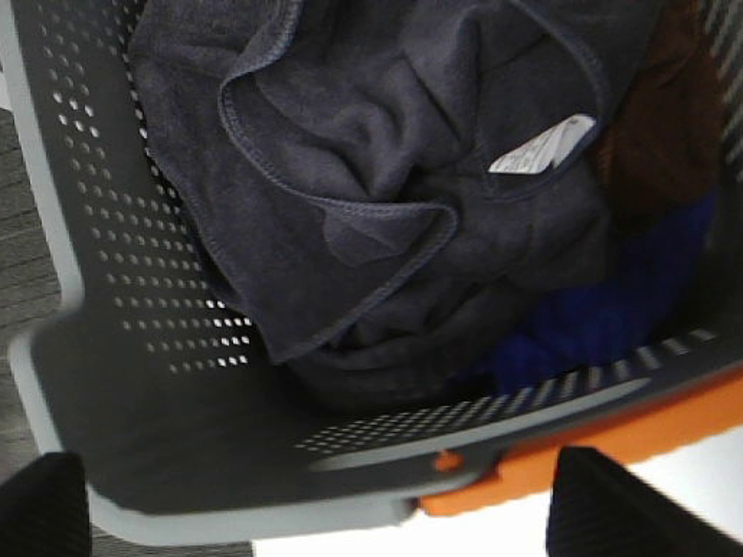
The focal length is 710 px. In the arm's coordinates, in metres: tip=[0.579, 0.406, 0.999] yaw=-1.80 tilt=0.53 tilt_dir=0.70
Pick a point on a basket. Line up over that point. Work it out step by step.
Basket: pixel (149, 477)
Spot straight below the gripper: (511, 365)
Offset right in the image ≈ -0.107 m
Offset up in the image ≈ -0.034 m
Image right, in the arm's axes = (cos(yaw), sin(yaw)) = (cos(-1.80), sin(-1.80)) = (-0.227, -0.974)
Image up, in the arm's axes = (-sin(yaw), cos(yaw)) = (0.974, -0.227)
Move = offset right · image right + offset up · image up = -0.107 · (-0.227, -0.974) + (-0.034) · (0.974, -0.227) = (-0.009, 0.112) m
Goal = tip + move = (0.579, 0.406) + (-0.009, 0.112) = (0.570, 0.518) m
Distance to move = √((-0.009)² + 0.112²) = 0.112 m
Already lined up (within 0.02 m)? 0.112 ≥ 0.02, so no
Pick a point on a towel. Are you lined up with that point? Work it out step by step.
Towel: pixel (392, 216)
Spot straight below the gripper: (511, 365)
Offset right in the image ≈ -0.042 m
Offset up in the image ≈ 0.062 m
Image right, in the arm's axes = (cos(yaw), sin(yaw)) = (cos(-1.80), sin(-1.80)) = (-0.227, -0.974)
Image up, in the arm's axes = (-sin(yaw), cos(yaw)) = (0.974, -0.227)
Move = offset right · image right + offset up · image up = -0.042 · (-0.227, -0.974) + 0.062 · (0.974, -0.227) = (0.070, 0.027) m
Goal = tip + move = (0.579, 0.406) + (0.070, 0.027) = (0.649, 0.433) m
Distance to move = √(0.070² + 0.027²) = 0.075 m
Lined up (within 0.02 m)? 0.075 ≥ 0.02, so no
